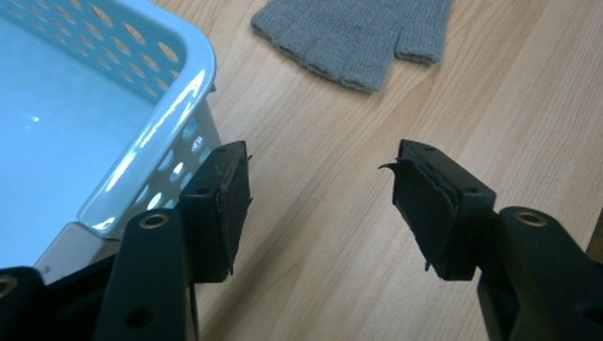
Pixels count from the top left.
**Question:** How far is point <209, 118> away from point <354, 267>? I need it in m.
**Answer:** Close to 0.103 meters.

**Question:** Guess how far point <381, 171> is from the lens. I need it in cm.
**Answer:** Close to 17.6 centimeters.

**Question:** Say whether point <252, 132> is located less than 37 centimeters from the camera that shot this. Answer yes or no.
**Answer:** yes

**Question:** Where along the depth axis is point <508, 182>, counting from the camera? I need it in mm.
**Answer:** Around 179 millimeters.

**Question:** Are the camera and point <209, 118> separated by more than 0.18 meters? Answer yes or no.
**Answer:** no

